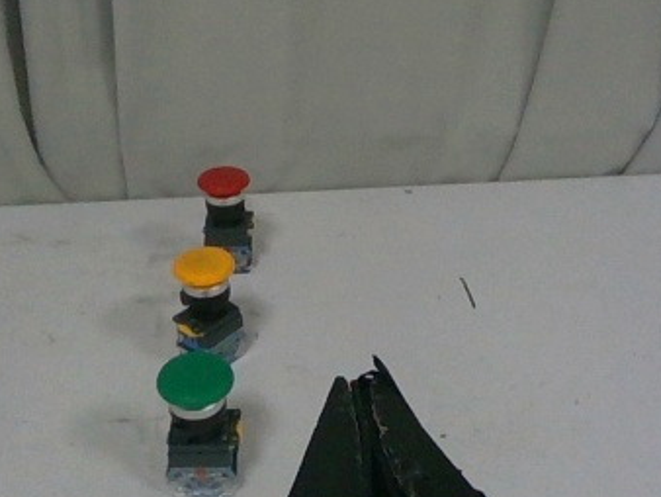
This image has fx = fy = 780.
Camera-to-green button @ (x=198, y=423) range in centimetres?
38.1 cm
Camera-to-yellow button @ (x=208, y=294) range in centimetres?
46.4 cm
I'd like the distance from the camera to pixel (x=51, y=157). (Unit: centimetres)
63.7 cm
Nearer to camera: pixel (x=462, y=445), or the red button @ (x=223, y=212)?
pixel (x=462, y=445)
